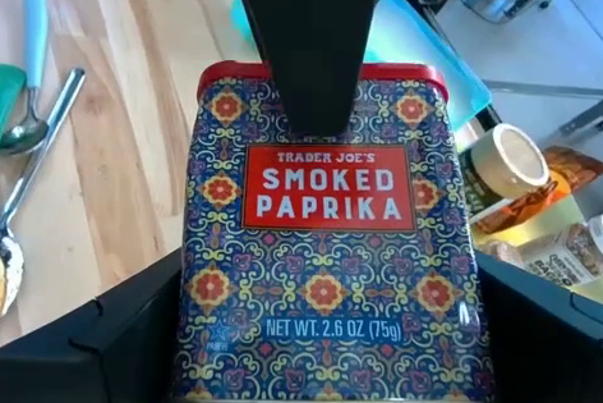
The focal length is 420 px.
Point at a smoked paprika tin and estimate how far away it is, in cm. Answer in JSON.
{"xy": [330, 225], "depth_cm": 8.5}
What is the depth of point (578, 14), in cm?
401.3
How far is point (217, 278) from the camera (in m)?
0.08
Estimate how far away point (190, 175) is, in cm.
9.1
